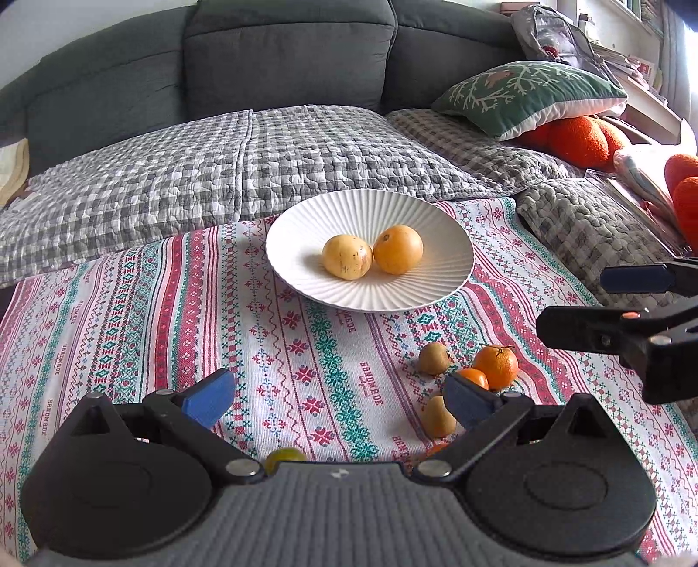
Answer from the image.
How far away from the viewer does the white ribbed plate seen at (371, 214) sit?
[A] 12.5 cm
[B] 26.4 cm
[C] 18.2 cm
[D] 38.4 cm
[D]

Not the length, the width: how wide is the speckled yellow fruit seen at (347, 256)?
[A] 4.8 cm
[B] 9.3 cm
[A]

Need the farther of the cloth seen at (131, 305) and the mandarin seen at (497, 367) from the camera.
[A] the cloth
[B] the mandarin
[A]

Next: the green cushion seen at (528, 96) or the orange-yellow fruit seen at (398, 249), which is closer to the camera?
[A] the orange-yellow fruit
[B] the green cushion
[A]

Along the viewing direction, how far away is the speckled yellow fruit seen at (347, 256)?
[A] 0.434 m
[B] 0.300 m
[B]

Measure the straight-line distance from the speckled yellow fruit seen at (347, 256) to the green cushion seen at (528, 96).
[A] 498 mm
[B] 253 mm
[A]

